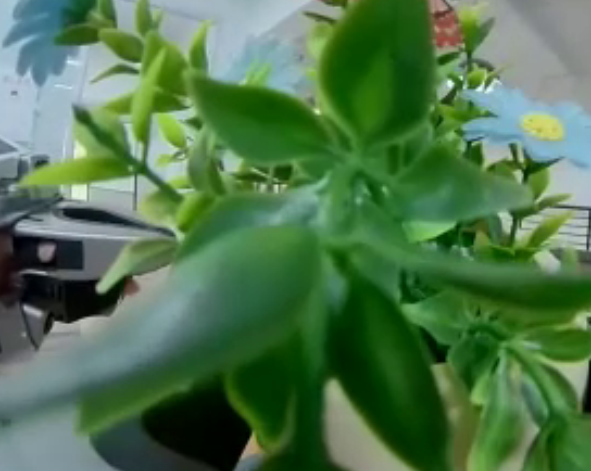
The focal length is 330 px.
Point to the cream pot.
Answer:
(376, 441)

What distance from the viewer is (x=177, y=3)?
7.584ft

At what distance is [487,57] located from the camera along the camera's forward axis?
4.409m

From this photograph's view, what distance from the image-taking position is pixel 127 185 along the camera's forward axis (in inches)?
183.52

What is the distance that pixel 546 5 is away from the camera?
2.619 m

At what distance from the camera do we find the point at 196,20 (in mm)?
2404
